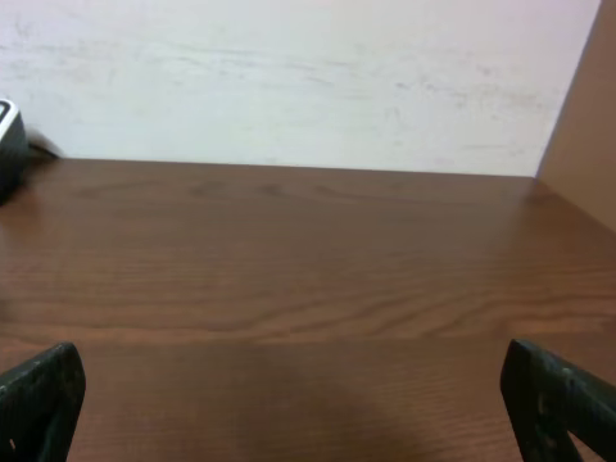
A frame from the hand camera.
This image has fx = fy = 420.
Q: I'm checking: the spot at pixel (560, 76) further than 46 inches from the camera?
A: Nope
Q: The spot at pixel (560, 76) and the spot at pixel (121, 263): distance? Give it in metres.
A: 0.66 metres
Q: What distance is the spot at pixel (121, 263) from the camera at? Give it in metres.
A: 0.38 metres
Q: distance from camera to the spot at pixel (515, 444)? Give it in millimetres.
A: 272 millimetres
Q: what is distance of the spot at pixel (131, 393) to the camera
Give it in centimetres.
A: 26 centimetres
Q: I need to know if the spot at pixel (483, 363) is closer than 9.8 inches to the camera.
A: Nope
